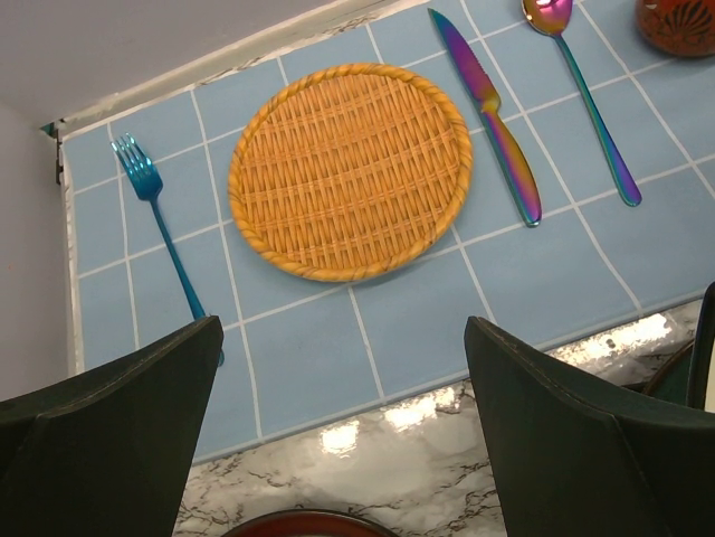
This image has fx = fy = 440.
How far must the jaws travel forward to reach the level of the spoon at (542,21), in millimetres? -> Looks like 289 mm.
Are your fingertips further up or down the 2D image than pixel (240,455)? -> The fingertips are further up in the 2D image.
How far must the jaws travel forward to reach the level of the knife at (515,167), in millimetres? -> Looks like 175 mm.
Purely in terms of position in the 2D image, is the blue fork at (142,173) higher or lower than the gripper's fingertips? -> The blue fork at (142,173) is higher in the 2D image.
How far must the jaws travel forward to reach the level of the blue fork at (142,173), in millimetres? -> Looks like 211 mm.
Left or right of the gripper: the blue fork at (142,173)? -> Left for the blue fork at (142,173).
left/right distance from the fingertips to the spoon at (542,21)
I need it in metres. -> That's 0.150 m to the right.
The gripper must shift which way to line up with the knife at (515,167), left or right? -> Looks like right.
